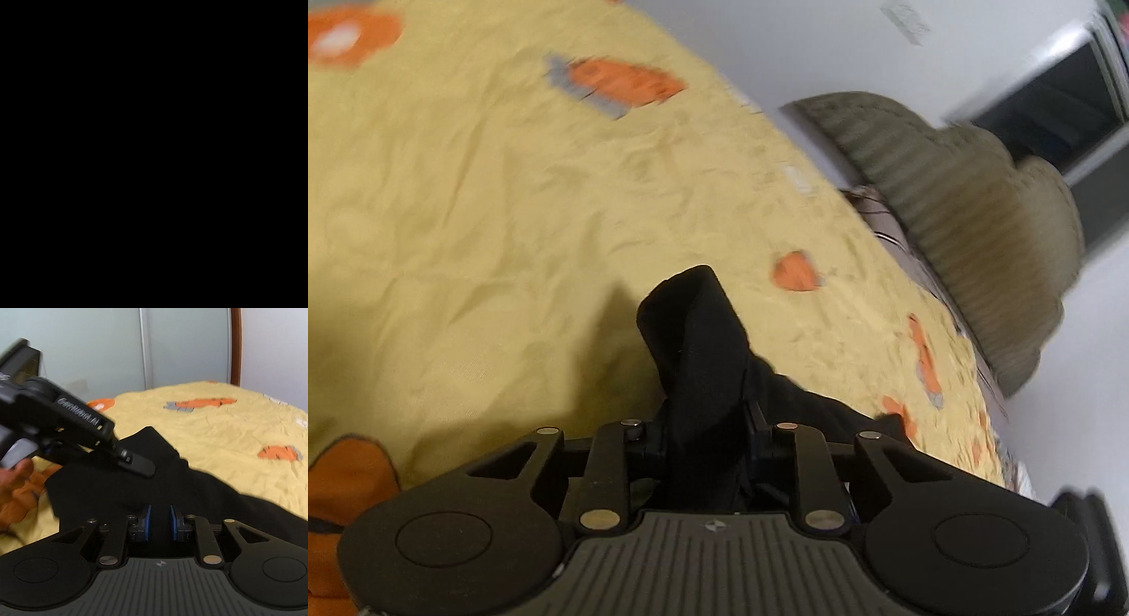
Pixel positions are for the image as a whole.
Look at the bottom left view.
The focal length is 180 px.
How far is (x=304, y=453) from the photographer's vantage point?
231 millimetres

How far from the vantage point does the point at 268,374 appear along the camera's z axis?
0.95m

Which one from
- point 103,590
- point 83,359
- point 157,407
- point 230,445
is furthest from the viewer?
point 83,359

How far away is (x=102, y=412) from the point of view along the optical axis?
39.2 centimetres

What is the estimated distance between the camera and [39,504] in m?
0.18

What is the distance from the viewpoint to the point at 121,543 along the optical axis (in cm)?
6.7

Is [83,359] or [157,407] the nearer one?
[157,407]

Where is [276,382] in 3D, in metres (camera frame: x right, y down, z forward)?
(0.841, -0.565, 0.924)

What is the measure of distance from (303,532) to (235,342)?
4.498ft

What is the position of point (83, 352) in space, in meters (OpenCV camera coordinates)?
(-0.281, -0.433, 0.560)

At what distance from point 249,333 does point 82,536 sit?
1.45 metres

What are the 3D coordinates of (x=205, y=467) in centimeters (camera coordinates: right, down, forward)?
(6.6, 0.6, 22.1)

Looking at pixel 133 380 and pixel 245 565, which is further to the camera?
pixel 133 380

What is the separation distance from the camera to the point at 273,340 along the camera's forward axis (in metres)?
0.77

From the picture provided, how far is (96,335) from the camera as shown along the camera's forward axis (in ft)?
1.80

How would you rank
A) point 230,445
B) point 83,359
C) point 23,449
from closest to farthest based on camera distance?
point 23,449 < point 230,445 < point 83,359

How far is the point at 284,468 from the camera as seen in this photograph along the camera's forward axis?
0.20 metres

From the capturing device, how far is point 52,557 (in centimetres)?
5.1

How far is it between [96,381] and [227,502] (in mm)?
703

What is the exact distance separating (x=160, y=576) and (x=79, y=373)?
73.4cm

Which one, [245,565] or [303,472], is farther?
[303,472]

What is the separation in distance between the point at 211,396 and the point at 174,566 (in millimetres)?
502

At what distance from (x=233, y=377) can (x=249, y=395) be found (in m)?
0.84
